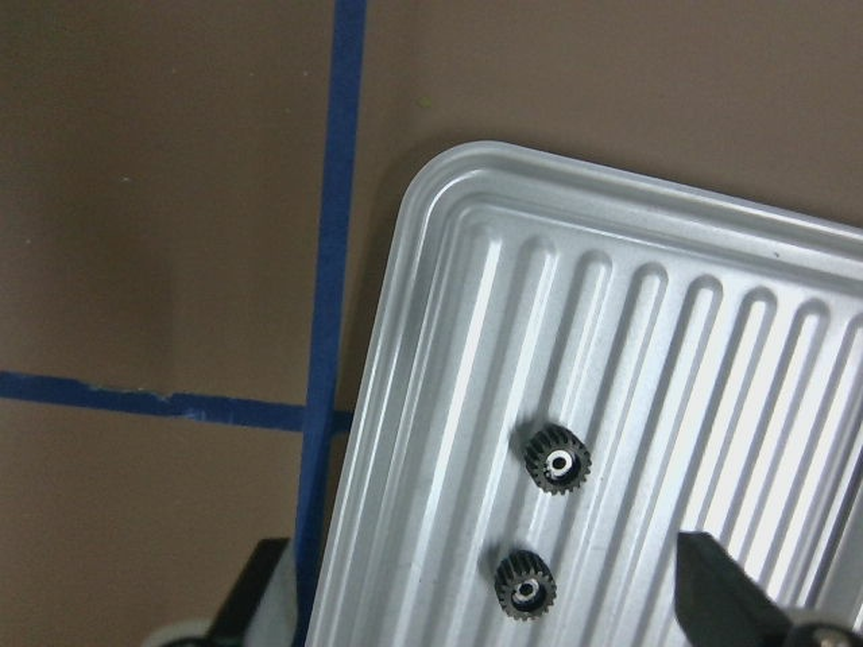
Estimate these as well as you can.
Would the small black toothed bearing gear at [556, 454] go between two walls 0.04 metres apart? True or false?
True.

